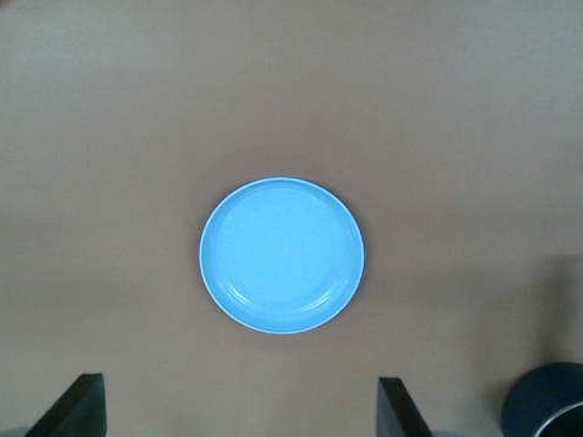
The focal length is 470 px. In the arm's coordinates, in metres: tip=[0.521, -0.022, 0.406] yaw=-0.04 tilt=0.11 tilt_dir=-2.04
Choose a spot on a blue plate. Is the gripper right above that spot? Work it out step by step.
Blue plate: pixel (281, 244)
Going straight down, the gripper lands at: (279, 195)
Gap right in the image ≈ 0.002 m
Gap up in the image ≈ -0.062 m
Image right, in the arm's axes = (cos(yaw), sin(yaw)) = (cos(-0.04), sin(-0.04)) = (0.999, -0.040)
Image up, in the arm's axes = (-sin(yaw), cos(yaw)) = (0.040, 0.999)
Move = gap right × image right + gap up × image up = 0.002 × (0.999, -0.040) + (-0.062) × (0.040, 0.999) = (0.000, -0.062) m
Goal = tip + move = (0.521, -0.022) + (0.000, -0.062) = (0.521, -0.084) m
Length of the move = √(0.000² + (-0.062)²) = 0.062 m
Lined up (within 0.02 m)? 0.062 ≥ 0.02, so no
